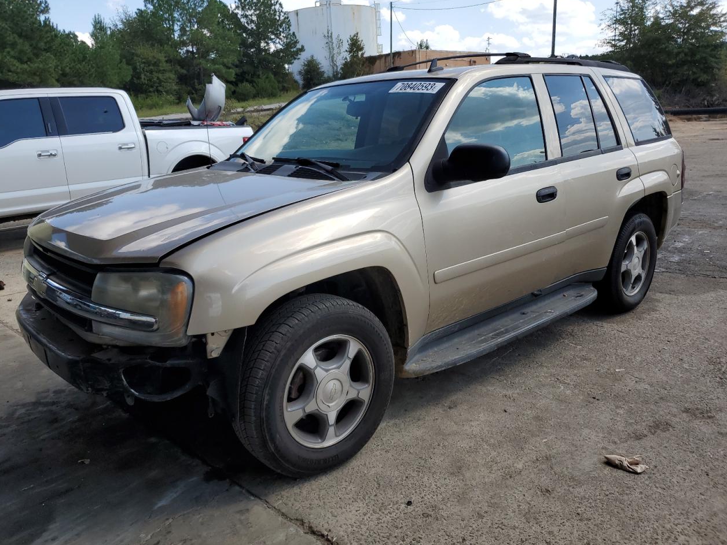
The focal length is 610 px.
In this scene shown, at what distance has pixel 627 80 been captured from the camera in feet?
15.1

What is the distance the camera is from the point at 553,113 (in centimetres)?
376

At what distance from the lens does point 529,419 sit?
125 inches

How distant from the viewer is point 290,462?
8.42ft

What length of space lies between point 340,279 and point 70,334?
1.20 m

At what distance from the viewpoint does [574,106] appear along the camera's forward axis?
3.96 meters

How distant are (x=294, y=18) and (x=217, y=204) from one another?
271 ft

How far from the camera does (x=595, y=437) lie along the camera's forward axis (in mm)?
2978

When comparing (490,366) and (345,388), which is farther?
(490,366)

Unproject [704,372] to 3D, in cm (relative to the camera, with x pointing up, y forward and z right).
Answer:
(-59, 363, 202)

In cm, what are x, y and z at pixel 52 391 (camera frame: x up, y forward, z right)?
(-70, 363, -184)

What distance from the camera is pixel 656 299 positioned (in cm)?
496

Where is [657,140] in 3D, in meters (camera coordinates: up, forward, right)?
(1.00, 4.66, 2.24)

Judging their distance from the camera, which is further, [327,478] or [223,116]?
[223,116]

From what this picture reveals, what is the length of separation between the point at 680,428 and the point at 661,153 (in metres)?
2.38

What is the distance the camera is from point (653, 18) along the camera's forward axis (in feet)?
130

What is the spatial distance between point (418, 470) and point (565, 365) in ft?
4.87

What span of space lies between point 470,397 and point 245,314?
5.34 feet

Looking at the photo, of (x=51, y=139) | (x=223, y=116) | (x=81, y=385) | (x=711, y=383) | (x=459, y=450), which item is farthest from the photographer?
(x=223, y=116)

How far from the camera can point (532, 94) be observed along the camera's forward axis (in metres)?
3.68

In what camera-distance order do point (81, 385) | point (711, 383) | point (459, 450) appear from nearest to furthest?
point (81, 385), point (459, 450), point (711, 383)

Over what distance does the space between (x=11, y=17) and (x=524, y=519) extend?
47831 mm

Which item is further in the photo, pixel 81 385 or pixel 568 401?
pixel 568 401
